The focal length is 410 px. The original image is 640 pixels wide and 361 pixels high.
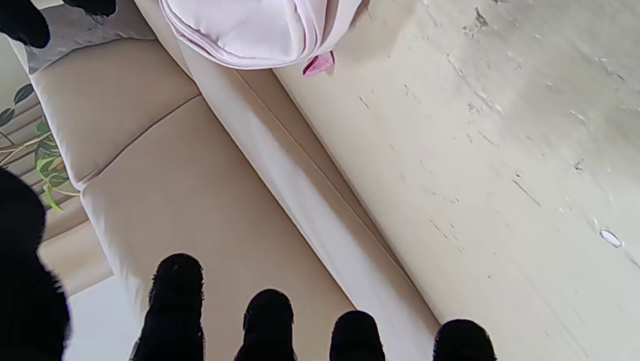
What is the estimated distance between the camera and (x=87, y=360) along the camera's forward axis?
42.0cm

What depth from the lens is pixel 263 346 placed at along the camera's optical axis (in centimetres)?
11.5

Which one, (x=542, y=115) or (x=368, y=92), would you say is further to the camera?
(x=368, y=92)

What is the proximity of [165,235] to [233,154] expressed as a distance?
13.6 cm

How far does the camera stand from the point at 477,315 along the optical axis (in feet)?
1.244

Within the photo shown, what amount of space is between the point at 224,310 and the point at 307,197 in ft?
0.521

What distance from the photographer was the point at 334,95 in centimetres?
44.4

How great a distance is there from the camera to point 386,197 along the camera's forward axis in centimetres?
44.8

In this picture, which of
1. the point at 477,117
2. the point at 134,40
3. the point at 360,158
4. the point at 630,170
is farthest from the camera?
the point at 134,40

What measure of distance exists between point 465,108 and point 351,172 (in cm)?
26.3

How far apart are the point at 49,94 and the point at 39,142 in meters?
0.074

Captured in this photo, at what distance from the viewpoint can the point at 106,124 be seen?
0.525 meters

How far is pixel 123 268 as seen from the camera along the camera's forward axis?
458 mm

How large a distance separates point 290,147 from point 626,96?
0.358m

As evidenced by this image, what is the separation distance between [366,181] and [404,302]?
138 mm

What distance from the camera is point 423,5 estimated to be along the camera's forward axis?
0.243 meters

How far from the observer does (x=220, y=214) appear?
49.4cm

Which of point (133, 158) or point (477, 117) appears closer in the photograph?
point (477, 117)

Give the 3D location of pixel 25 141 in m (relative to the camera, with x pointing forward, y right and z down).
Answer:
(0.535, -0.415, -0.055)

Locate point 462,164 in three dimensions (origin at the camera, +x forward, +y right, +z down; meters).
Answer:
(0.285, 0.093, -0.010)

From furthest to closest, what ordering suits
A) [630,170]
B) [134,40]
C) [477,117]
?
1. [134,40]
2. [477,117]
3. [630,170]

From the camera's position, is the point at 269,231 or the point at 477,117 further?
the point at 269,231

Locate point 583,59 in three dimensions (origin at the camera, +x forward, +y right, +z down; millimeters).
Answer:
(169, 100, -46)
